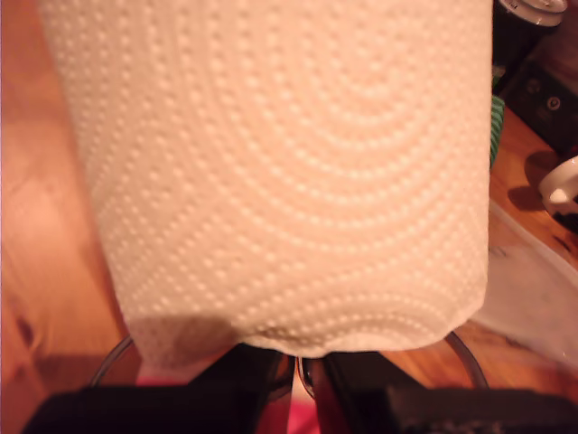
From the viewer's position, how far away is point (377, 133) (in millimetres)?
68

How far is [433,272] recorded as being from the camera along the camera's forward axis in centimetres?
8.5

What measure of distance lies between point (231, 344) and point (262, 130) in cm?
4.6

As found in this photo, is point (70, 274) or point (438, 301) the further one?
point (70, 274)

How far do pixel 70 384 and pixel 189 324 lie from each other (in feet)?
0.597

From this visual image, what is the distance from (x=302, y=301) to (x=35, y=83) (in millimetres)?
364

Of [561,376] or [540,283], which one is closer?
[561,376]

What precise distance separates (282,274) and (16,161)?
0.984 ft

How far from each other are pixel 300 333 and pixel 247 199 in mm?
31

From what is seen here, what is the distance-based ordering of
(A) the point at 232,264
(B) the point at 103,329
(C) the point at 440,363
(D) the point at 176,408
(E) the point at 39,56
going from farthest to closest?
(E) the point at 39,56, (C) the point at 440,363, (B) the point at 103,329, (A) the point at 232,264, (D) the point at 176,408

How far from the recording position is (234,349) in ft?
0.309

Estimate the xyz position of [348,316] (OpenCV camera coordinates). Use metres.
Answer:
(0.011, 0.019, 0.081)

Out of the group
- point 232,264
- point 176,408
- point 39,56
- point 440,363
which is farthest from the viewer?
point 39,56

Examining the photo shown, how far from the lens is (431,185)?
7.6 cm

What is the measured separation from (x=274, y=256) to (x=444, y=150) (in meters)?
0.037

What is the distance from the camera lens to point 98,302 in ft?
0.817

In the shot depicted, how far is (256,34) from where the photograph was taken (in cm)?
5.7

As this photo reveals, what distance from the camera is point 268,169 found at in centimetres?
6.6

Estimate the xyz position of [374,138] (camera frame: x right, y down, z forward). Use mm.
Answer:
(13, -13, 68)

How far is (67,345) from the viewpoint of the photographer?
23.2cm

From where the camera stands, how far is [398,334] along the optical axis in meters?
0.088

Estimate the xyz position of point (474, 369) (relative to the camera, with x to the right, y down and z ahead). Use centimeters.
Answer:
(11.7, 9.8, 26.8)
